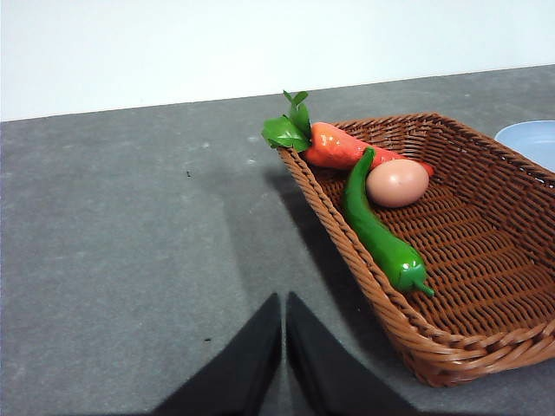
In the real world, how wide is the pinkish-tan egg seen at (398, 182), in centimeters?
5.7 centimeters

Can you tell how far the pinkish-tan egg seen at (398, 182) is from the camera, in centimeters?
35.2 centimeters

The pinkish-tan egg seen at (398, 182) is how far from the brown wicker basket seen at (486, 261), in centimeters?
9.5 centimeters

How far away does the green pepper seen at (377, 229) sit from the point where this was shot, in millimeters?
293 millimeters

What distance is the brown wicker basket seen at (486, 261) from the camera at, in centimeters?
31.1 centimeters

